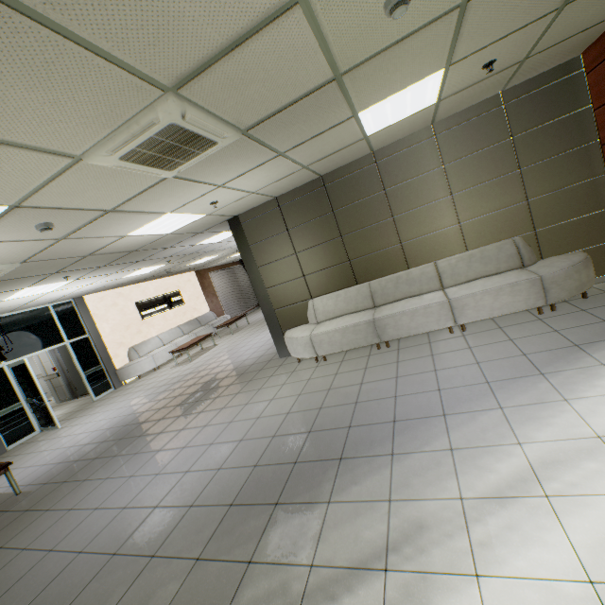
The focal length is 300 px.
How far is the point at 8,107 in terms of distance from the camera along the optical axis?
5.62ft

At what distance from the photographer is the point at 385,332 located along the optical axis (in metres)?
5.17

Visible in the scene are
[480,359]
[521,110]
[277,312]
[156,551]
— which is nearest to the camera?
[156,551]

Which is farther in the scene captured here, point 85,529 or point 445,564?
point 85,529

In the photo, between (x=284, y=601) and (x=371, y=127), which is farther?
(x=371, y=127)

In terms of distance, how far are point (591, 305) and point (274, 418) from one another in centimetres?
464

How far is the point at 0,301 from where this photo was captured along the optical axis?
6445 mm

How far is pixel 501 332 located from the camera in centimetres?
434

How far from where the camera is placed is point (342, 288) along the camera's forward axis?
6129 millimetres

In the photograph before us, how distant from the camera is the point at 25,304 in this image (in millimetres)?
7941

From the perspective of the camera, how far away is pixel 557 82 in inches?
173

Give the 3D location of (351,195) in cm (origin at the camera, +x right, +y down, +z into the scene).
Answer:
(91, -200, 565)

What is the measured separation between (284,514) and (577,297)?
202 inches

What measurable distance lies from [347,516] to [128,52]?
3305 mm

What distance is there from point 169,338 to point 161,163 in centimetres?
1079

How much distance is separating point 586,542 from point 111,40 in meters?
3.61

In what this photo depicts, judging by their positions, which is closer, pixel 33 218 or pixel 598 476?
pixel 598 476

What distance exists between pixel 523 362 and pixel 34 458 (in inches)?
348

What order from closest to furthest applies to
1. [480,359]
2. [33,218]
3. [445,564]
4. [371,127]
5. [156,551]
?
[445,564] < [156,551] < [33,218] < [480,359] < [371,127]

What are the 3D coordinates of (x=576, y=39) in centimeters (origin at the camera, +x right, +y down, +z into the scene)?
(329, -317, 364)

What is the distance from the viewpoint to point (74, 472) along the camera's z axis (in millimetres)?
4836

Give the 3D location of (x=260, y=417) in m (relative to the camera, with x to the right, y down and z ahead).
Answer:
(-0.61, 1.67, 4.40)

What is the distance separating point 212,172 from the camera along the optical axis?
3.68 meters
